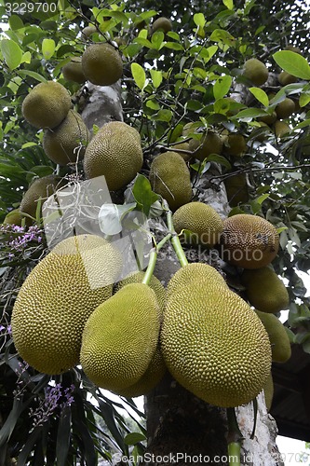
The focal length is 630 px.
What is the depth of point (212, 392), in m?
1.400
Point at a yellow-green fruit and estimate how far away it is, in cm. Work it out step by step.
Position in the image: (62, 301)
Edge pixels: (29, 363), (97, 237)
Span in the image = √((97 − 29)² + (363 − 237)²) = 143 px
Real span ≈ 36.0 cm
Distance from the camera = focal length × real span / span in the image = 630 × 36.0 / 143 = 158.6 cm
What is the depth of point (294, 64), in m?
2.007
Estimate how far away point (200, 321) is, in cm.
144.4
